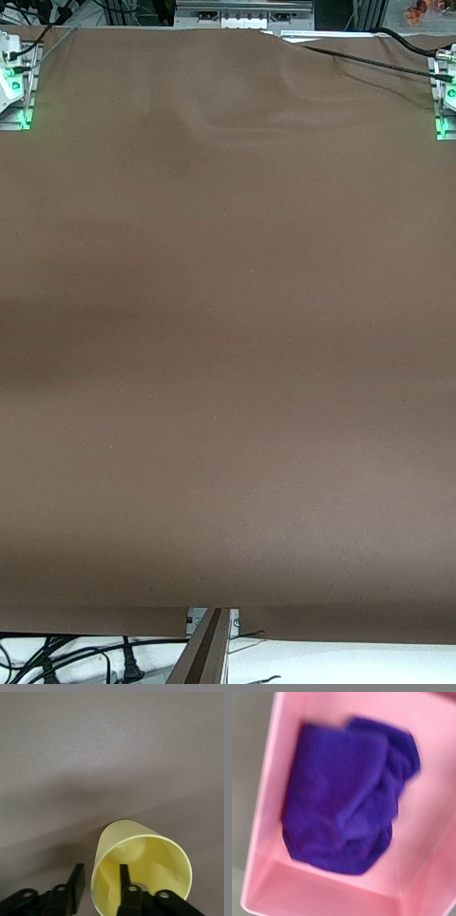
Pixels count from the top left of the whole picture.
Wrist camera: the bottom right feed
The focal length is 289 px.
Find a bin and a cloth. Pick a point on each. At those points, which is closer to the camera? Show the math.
Bin: at (323, 909), depth ≈ 42.3 cm
Cloth: at (345, 812), depth ≈ 35.8 cm
Compare the depths: 35.8 < 42.3
Closer to the camera: cloth
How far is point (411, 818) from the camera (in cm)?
39.6
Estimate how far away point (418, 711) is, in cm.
32.1
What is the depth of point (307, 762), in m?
0.35
